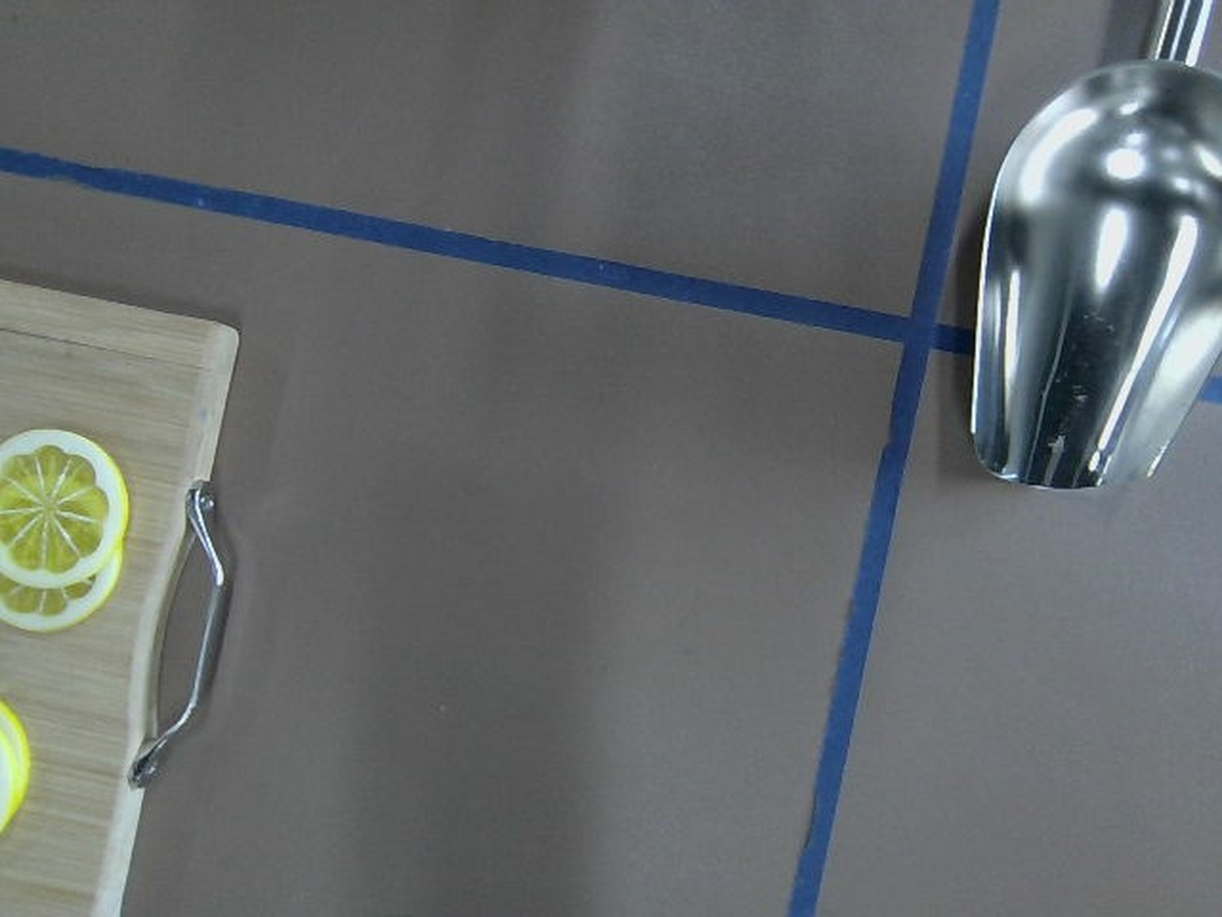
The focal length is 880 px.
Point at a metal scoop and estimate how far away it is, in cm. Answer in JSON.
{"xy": [1100, 281], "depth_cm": 31.5}
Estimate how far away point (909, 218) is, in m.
0.345
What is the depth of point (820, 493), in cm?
34.5
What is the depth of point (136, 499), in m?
0.336
